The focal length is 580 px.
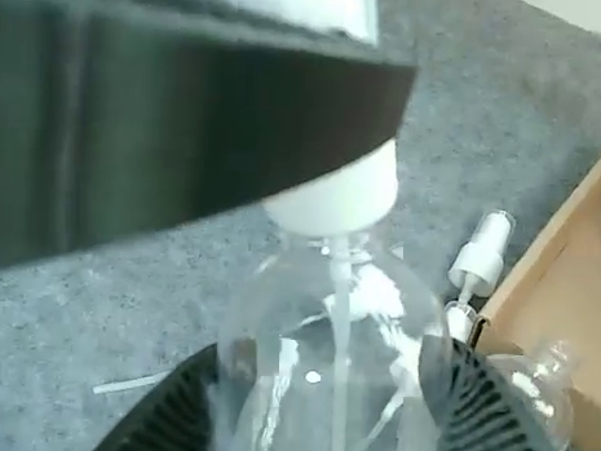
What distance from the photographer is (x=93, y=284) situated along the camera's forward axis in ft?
1.042

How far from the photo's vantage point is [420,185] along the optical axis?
0.356m

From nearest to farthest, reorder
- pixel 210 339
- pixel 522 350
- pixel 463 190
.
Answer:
pixel 522 350 → pixel 210 339 → pixel 463 190

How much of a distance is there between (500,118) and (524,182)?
6.7 centimetres

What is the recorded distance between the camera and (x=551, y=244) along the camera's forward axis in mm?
272

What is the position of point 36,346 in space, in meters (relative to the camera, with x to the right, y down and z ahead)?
(-0.126, 0.058, 0.293)

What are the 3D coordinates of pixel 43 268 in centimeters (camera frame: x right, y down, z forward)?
(-13.7, 2.3, 32.8)

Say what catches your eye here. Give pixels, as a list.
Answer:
- clear bottle (330, 361)

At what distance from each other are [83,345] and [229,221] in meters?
0.101

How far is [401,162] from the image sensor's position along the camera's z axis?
372mm

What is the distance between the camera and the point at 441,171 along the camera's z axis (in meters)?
0.365

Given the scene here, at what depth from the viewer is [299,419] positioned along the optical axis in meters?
0.106

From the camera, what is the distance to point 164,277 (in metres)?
0.318

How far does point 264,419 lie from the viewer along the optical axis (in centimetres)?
10.6

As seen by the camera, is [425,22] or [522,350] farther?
[425,22]

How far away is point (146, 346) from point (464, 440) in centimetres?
22.0

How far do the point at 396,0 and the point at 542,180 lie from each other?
0.253 metres

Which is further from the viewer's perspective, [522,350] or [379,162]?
[522,350]
